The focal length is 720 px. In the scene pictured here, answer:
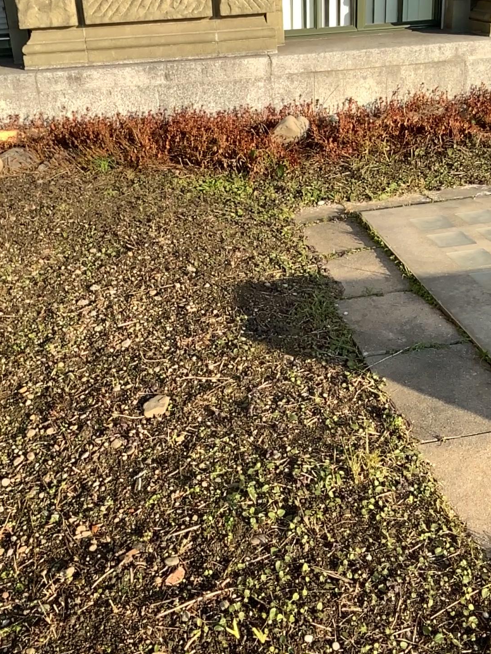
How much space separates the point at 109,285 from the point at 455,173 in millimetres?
2517

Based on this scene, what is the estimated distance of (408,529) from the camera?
6.02 ft

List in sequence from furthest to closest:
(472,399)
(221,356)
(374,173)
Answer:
1. (374,173)
2. (221,356)
3. (472,399)

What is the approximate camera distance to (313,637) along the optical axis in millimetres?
1557

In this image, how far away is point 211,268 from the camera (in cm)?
338

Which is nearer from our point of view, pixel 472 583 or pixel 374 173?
pixel 472 583

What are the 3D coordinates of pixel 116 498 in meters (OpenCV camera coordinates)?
(-0.35, 0.46, 1.96)

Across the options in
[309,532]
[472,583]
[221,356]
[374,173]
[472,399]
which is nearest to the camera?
[472,583]

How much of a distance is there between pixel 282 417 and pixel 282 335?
0.55 meters

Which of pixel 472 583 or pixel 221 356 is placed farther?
pixel 221 356

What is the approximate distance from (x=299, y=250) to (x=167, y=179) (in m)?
1.46

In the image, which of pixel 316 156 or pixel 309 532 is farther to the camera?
pixel 316 156

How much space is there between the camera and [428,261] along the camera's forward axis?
3311 millimetres

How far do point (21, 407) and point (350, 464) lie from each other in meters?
1.09

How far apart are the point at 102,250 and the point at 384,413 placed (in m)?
1.85

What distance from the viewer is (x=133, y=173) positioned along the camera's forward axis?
4.77m

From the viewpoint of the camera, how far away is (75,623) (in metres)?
1.59

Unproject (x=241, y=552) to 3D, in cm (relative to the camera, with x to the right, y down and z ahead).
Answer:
(-1, 54, 176)

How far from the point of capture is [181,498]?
1944 millimetres

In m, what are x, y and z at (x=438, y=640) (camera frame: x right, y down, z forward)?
(0.41, 0.66, 1.55)

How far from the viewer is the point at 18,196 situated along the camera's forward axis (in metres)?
4.41

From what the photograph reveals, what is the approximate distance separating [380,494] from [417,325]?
1.01 meters

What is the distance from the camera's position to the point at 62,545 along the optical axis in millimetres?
1814
